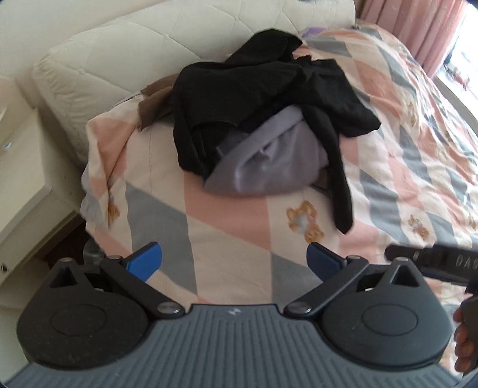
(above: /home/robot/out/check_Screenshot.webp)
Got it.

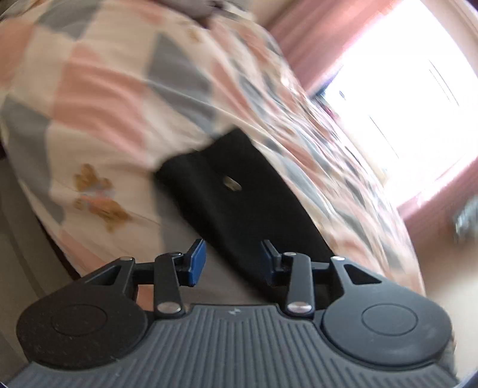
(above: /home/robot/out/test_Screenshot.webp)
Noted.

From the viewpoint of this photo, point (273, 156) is 39.8 cm away.
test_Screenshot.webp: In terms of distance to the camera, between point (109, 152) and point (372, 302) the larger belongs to point (109, 152).
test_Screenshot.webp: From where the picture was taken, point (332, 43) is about 120.0 cm away.
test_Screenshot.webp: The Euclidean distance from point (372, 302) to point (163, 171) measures 22.2 cm.
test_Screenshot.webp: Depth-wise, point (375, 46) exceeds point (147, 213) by 127.3 cm.
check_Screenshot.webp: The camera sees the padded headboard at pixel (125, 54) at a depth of 39.6 cm.
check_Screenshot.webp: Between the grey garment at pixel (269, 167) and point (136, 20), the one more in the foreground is the grey garment at pixel (269, 167).
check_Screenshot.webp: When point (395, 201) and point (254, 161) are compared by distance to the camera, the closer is point (254, 161).
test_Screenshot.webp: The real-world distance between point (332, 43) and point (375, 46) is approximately 81.1 cm.
